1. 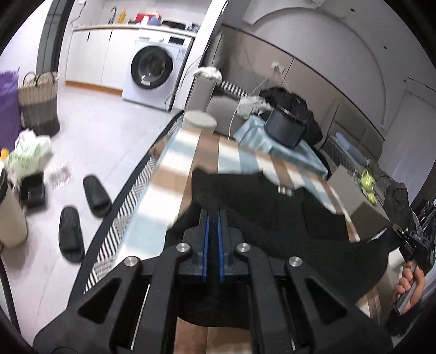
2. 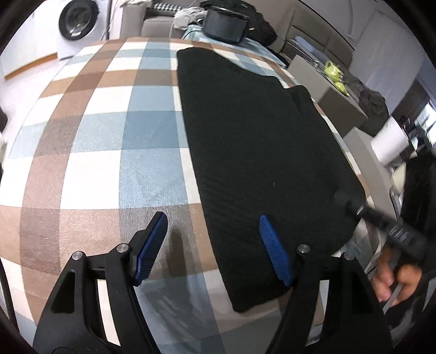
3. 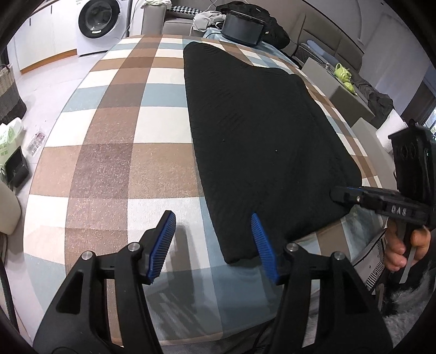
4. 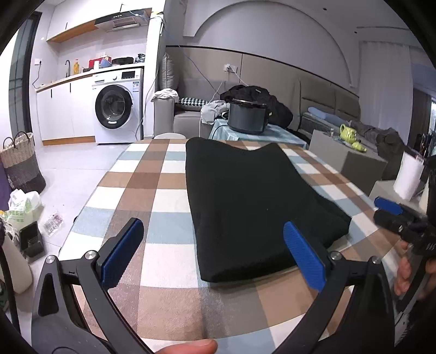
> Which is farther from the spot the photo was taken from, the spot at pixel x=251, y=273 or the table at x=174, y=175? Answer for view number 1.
The table at x=174, y=175.
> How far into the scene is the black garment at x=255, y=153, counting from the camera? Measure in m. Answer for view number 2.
0.21 metres.
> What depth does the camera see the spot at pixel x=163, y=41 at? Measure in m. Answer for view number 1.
1.71 metres.
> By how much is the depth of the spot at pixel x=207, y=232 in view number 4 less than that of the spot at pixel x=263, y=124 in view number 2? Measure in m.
0.03 metres.
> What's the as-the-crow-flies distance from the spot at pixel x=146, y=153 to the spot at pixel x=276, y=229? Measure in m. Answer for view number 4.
0.41 metres.
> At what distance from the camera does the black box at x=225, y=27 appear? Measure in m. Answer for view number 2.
0.71 metres.
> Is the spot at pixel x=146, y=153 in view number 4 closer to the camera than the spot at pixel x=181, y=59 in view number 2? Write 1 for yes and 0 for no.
0
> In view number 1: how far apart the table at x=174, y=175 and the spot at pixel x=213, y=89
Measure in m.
1.64 metres.
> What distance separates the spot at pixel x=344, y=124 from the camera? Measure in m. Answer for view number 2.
0.71 metres.
